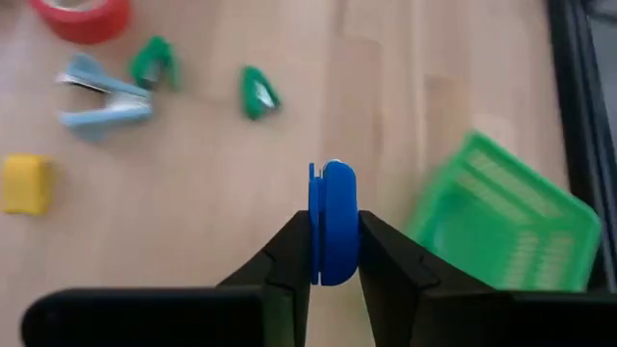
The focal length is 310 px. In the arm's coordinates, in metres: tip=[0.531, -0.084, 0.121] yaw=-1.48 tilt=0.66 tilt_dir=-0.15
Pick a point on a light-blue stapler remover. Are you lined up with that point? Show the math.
Light-blue stapler remover: pixel (127, 109)
Spot straight below the gripper: (337, 226)
Offset right in the picture ≈ -0.117 m
Offset up in the picture ≈ 0.089 m
Picture right, in the arm's axes = (cos(yaw), sin(yaw)) = (cos(-1.48), sin(-1.48)) = (0.091, -0.996)
Picture up, in the arm's axes = (-sin(yaw), cos(yaw)) = (0.996, 0.091)
Move = offset right × picture right + offset up × picture up = -0.117 × (0.091, -0.996) + 0.089 × (0.996, 0.091) = (0.078, 0.125) m
New position = tip + move = (0.531, -0.084) + (0.078, 0.125) = (0.609, 0.041) m
Length of the move = √(0.078² + 0.125²) = 0.147 m
Lined up (within 0.02 m)? 0.147 ≥ 0.02, so no
